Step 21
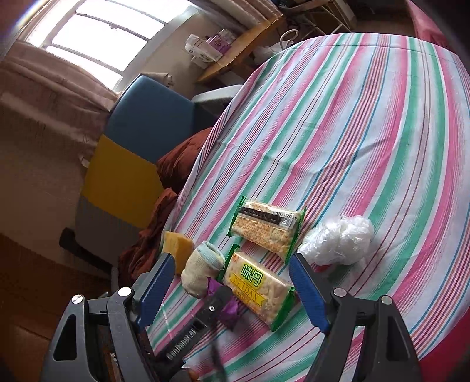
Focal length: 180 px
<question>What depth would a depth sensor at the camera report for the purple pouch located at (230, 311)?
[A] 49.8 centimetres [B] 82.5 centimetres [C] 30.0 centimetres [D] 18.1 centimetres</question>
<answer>D</answer>
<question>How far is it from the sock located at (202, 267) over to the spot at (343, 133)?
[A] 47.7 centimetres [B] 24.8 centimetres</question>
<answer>B</answer>
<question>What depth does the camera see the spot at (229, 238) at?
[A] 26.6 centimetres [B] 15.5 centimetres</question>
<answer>A</answer>
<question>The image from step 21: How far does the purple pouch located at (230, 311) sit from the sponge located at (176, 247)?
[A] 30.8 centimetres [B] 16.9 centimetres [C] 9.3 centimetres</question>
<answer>B</answer>
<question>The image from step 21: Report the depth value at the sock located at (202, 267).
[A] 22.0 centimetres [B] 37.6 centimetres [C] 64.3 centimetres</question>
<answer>A</answer>
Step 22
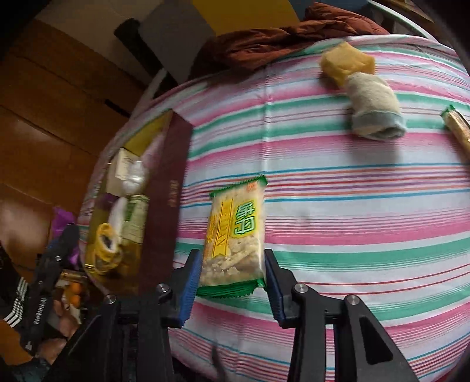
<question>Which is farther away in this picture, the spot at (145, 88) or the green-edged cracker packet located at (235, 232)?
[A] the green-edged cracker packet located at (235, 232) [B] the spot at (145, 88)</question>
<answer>B</answer>
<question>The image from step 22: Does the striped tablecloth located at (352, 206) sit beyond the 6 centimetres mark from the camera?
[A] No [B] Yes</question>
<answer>B</answer>
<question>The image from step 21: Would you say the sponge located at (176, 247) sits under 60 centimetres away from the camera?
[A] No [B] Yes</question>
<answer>B</answer>
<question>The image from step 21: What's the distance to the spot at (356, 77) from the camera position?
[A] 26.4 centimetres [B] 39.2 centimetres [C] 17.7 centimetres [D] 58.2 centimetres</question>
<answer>C</answer>
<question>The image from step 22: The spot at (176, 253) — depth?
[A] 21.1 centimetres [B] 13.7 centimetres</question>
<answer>A</answer>
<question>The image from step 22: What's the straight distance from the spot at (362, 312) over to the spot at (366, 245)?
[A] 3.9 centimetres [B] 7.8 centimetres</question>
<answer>B</answer>
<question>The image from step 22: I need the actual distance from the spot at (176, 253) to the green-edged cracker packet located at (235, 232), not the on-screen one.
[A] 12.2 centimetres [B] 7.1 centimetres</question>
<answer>A</answer>
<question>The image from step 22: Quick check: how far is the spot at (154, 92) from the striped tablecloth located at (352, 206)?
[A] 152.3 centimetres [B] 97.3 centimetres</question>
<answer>B</answer>
